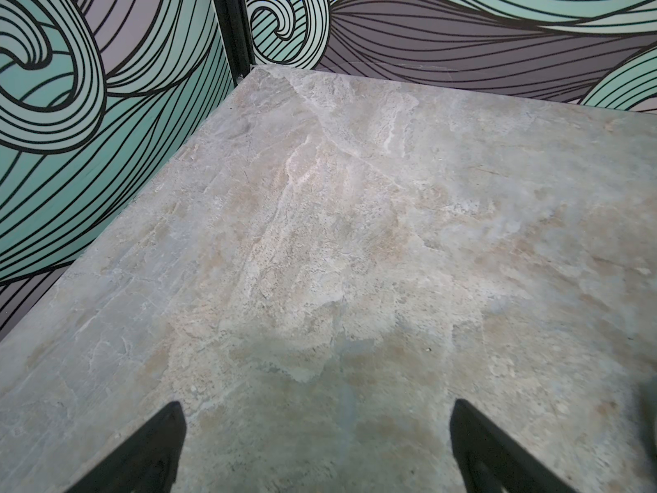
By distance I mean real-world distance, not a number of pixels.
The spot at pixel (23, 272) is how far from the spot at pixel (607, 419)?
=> 40.2 centimeters
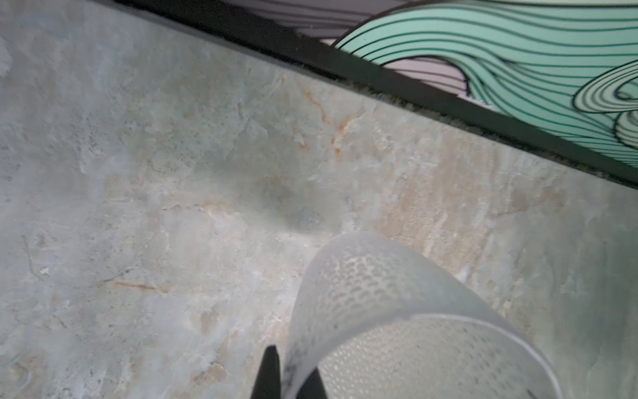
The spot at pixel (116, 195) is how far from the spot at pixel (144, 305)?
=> 5.7 centimeters
